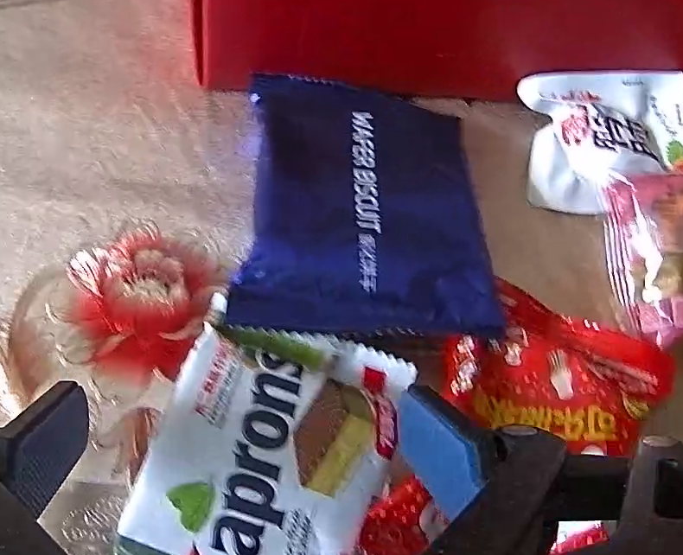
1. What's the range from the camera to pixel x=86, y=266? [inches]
About 7.2 inches
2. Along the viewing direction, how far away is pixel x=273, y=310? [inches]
About 6.6 inches
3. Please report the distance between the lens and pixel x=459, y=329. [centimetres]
About 17.4 centimetres
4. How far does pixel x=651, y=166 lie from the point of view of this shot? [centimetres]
About 22.6 centimetres
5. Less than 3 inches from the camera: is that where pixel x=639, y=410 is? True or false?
False
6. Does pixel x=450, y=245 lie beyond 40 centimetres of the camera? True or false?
False
